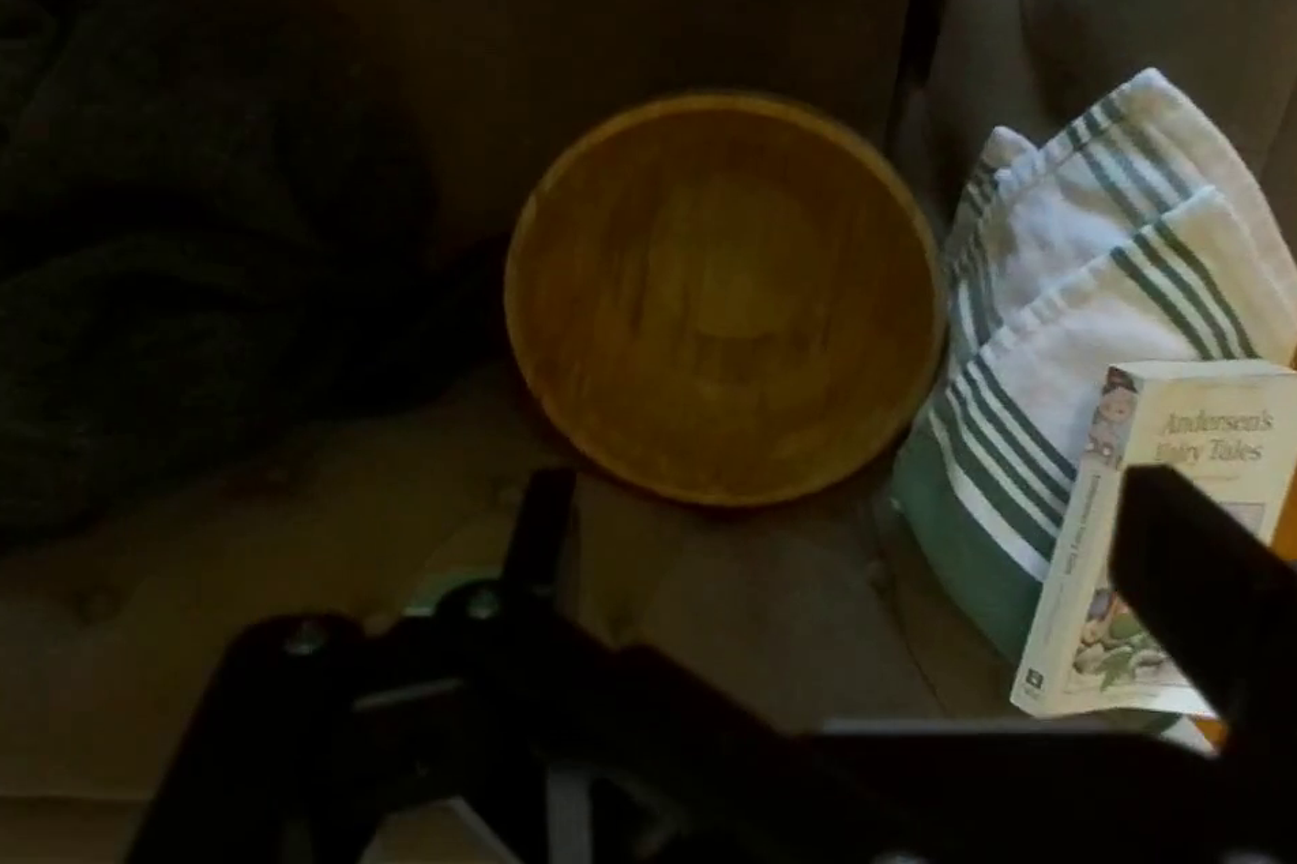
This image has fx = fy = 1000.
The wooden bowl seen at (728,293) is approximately 10.7 inches in width.
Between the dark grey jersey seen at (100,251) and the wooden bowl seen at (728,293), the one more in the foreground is the dark grey jersey.
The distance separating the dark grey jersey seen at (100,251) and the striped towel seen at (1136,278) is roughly 20.7 inches.
